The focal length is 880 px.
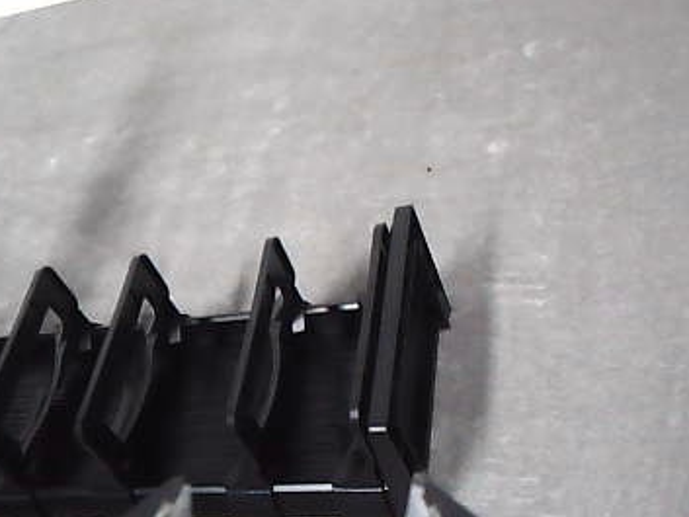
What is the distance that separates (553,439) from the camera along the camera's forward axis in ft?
1.263

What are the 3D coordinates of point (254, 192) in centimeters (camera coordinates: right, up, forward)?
(-5.7, 4.2, 56.0)

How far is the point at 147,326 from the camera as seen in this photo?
0.470 metres

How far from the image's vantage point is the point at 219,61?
66.9 cm

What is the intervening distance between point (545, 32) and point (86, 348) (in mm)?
339

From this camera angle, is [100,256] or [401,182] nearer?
[401,182]

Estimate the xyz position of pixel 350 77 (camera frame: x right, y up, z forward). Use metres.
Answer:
(0.004, 0.122, 0.605)

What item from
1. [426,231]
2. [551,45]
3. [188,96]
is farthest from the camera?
[188,96]

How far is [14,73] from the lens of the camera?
2.489 feet

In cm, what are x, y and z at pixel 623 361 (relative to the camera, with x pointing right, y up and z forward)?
(12.5, -4.7, 39.9)

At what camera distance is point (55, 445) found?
445 millimetres

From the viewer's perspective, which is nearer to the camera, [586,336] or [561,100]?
[586,336]

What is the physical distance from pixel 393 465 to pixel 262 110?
0.335 m

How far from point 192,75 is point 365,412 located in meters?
0.409

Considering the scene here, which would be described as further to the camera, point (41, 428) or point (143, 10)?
point (143, 10)

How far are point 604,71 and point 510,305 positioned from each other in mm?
171

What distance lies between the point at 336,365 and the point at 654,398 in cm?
14.7

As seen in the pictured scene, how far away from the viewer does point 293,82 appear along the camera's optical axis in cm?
62.2

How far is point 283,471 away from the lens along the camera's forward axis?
39.6 centimetres

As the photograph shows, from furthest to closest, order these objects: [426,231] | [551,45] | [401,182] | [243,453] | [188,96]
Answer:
[188,96] → [551,45] → [401,182] → [426,231] → [243,453]

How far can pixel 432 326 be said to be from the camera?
0.427 meters

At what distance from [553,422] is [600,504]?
0.044 metres

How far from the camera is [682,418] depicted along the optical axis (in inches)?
14.68
